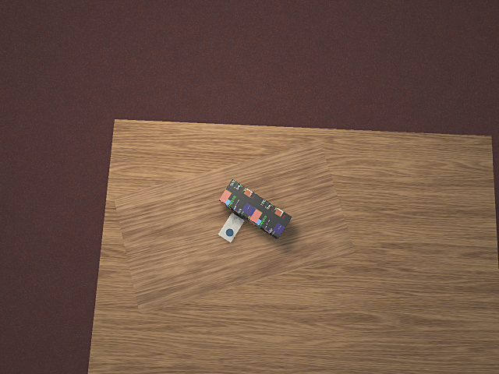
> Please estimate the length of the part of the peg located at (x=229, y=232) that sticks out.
about 0.7 cm
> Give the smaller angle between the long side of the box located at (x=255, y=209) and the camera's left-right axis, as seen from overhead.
about 33°
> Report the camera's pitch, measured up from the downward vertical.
about 9°
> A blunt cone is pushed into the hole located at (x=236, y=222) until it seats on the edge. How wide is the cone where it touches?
about 2.2 cm
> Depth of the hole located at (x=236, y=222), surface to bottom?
about 0.7 cm
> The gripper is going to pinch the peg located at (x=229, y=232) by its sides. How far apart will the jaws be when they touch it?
about 2.2 cm
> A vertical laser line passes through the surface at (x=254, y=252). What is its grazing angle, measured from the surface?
about 90°
